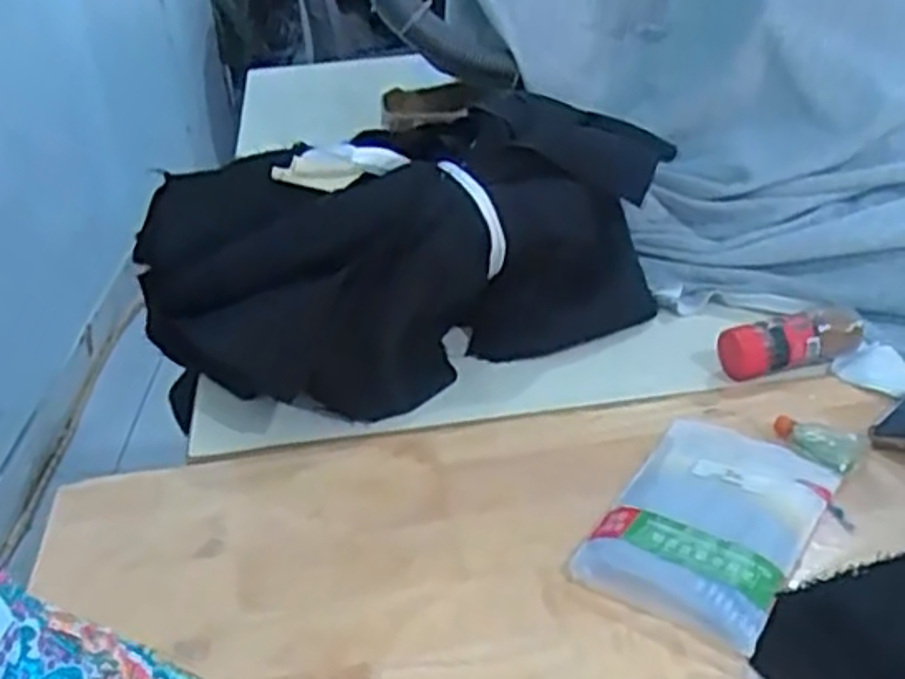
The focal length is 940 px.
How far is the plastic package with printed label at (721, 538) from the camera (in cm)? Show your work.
Edges: (747, 435), (658, 617)
Physical span ≈ 12.7 cm
Apparent span = sqrt((747 - 658)^2 + (617 - 435)^2) = 203 px
Depth = focal length * physical span / apparent span = 940 * 12.7 / 203 = 58.8 cm
